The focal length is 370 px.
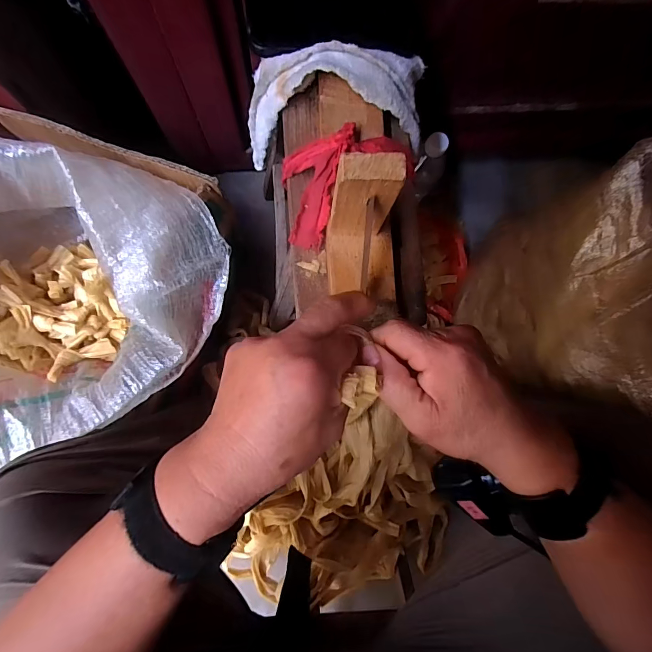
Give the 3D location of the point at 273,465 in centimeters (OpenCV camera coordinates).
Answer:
(-2.7, 7.2, 19.2)

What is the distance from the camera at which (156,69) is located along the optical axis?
451 millimetres

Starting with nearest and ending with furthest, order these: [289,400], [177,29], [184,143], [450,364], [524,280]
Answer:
[289,400]
[450,364]
[177,29]
[524,280]
[184,143]

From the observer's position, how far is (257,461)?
7.45 inches

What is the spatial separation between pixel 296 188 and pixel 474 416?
0.261m

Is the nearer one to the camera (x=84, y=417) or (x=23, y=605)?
(x=23, y=605)

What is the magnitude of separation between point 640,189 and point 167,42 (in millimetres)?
518

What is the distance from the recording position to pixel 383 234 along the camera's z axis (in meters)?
0.338

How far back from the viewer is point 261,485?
195mm

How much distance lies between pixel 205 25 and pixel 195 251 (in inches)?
9.44

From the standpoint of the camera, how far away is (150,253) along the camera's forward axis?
0.394 metres

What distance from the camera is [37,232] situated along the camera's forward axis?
0.444m

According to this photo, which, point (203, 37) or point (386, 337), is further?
point (203, 37)

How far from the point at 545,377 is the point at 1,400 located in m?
0.586

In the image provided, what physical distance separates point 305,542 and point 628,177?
611 millimetres

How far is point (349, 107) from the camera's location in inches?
13.65

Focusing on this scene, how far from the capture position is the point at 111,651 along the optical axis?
0.618 ft

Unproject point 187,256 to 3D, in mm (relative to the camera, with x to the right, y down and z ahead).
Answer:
(-154, -78, 415)

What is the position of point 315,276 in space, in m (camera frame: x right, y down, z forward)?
(-0.010, -0.047, 0.353)

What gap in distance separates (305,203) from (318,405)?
217 millimetres

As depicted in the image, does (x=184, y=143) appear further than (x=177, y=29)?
Yes

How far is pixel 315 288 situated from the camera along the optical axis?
0.353 metres

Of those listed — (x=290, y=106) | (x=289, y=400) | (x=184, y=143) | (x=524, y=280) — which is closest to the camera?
(x=289, y=400)
